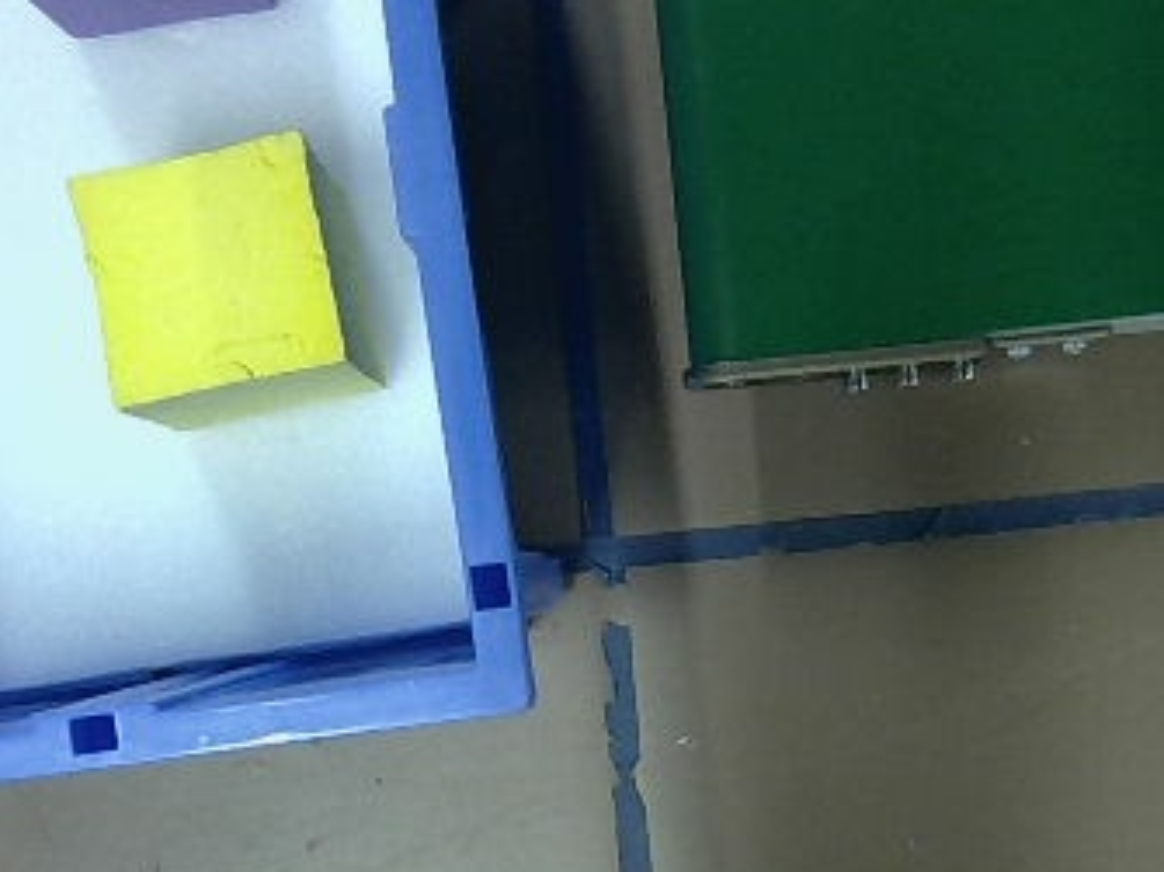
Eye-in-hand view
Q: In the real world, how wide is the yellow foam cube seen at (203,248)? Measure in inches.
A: Best guess: 2.4 in.
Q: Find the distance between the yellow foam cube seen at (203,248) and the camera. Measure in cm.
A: The camera is 41.3 cm from the yellow foam cube seen at (203,248).
